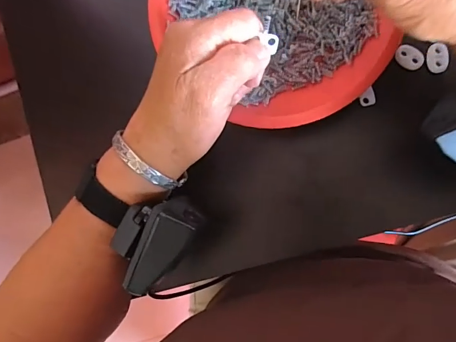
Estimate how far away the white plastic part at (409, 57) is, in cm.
29.2
